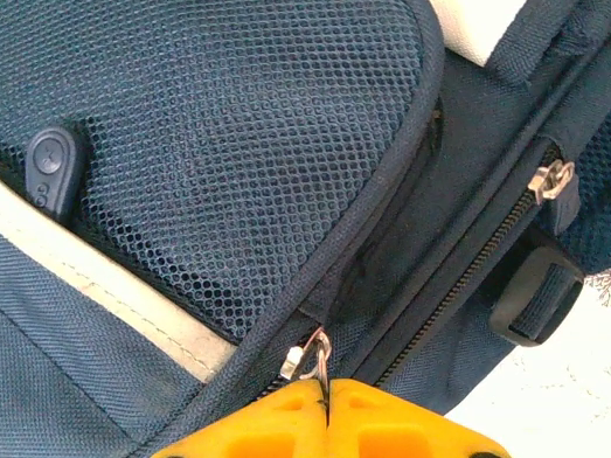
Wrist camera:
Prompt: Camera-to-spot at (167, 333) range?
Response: about 95 millimeters

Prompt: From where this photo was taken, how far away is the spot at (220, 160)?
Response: about 98 millimeters

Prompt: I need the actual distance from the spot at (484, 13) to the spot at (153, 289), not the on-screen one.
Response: about 96 millimeters

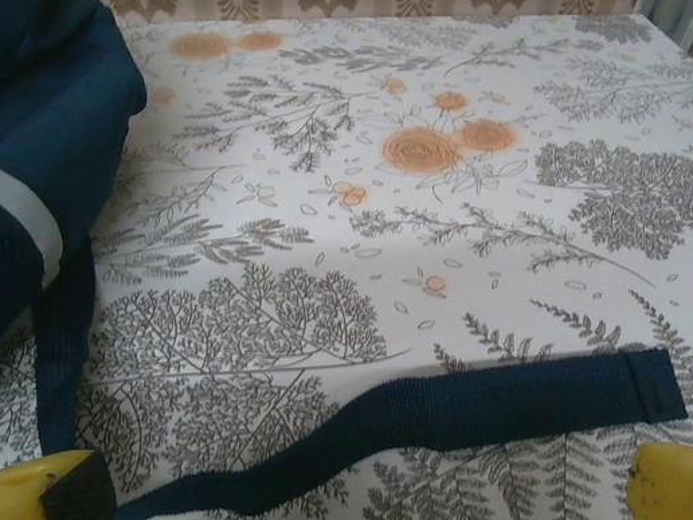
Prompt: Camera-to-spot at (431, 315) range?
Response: about 204 millimeters

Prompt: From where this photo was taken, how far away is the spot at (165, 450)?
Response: about 166 millimeters

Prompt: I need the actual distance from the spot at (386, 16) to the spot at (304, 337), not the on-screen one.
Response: about 294 millimeters

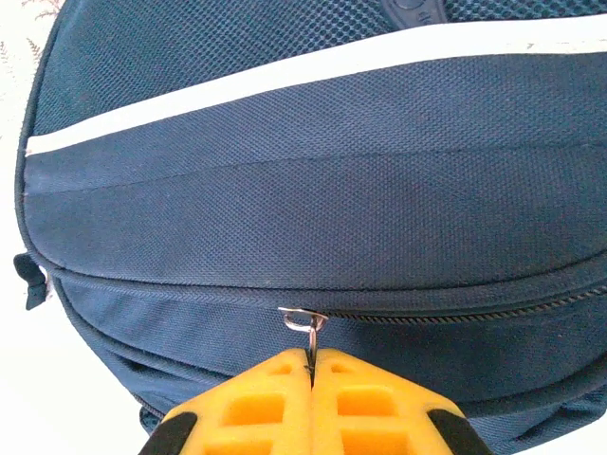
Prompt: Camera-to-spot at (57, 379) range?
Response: about 278 millimeters

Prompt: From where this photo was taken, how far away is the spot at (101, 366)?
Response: about 270 millimeters

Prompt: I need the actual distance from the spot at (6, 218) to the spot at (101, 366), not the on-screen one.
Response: about 158 millimeters

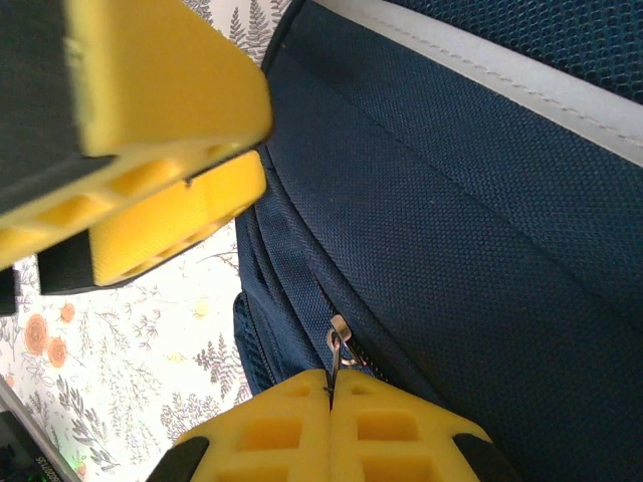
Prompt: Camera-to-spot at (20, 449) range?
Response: about 359 millimeters

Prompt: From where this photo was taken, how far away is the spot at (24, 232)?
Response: about 58 millimeters

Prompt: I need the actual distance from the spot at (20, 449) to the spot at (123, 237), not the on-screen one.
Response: about 378 millimeters

